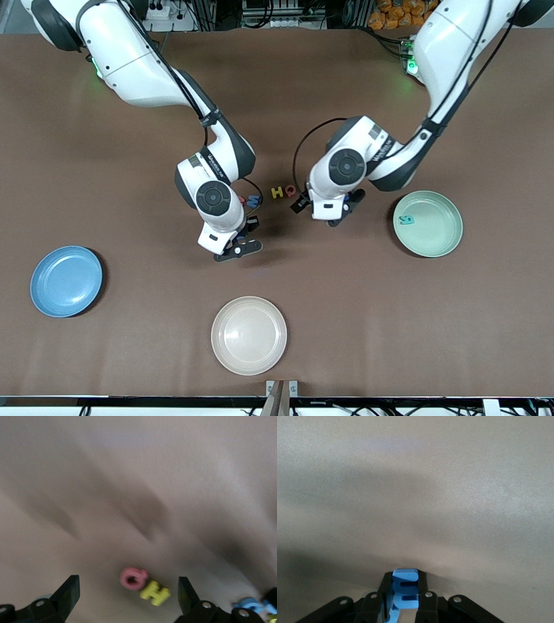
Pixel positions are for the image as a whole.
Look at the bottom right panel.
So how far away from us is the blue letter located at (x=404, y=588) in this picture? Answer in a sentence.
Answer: The camera is separated from the blue letter located at (x=404, y=588) by 14.5 cm.
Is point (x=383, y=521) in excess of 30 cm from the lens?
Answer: no
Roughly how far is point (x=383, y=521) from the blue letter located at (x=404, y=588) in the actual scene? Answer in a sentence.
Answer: The distance separating point (x=383, y=521) and the blue letter located at (x=404, y=588) is roughly 6.2 cm.
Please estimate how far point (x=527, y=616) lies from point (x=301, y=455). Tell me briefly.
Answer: Straight-line distance, point (x=527, y=616) to point (x=301, y=455): 25.3 cm.
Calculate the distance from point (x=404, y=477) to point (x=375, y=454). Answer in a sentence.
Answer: Measured in 3D, the distance from point (x=404, y=477) to point (x=375, y=454) is 3.0 cm.
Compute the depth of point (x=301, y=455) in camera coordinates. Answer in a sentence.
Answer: The distance between the lens and point (x=301, y=455) is 14.1 cm.
